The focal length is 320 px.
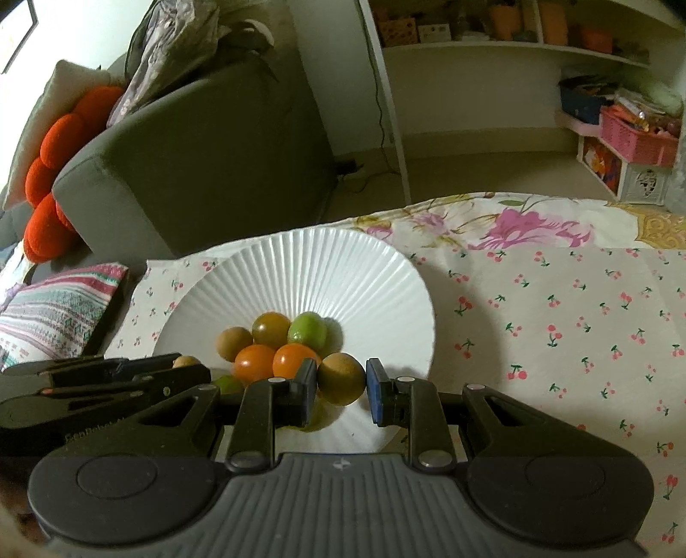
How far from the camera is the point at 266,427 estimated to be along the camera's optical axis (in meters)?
0.07

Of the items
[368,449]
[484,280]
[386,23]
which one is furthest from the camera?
[386,23]

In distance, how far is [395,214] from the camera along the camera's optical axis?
327 mm

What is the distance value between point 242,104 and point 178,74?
139 mm

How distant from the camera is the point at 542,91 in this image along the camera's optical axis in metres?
0.81

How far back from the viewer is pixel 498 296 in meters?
0.23

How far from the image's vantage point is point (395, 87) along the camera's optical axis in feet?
3.01

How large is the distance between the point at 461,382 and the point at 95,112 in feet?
2.67

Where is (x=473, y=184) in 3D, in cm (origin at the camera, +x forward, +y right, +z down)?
(91.6, 42.5, -34.1)

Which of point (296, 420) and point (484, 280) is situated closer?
point (296, 420)

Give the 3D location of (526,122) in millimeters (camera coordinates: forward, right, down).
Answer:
(916, 689, -627)

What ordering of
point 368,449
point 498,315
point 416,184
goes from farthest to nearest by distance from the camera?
point 416,184 → point 498,315 → point 368,449

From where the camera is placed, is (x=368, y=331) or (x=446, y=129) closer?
(x=368, y=331)

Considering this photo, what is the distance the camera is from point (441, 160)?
3.435 ft

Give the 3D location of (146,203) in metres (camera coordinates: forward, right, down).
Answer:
(0.319, -0.231, -0.105)

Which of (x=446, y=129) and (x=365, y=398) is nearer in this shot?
(x=365, y=398)

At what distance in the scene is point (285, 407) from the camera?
0.10 m

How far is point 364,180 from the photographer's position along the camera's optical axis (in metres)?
1.07

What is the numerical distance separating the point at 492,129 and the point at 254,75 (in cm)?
86.6

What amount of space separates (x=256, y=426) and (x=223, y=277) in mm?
220

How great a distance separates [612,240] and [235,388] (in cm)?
35.4

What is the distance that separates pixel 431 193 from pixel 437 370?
0.84m

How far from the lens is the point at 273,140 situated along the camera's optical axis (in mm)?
602
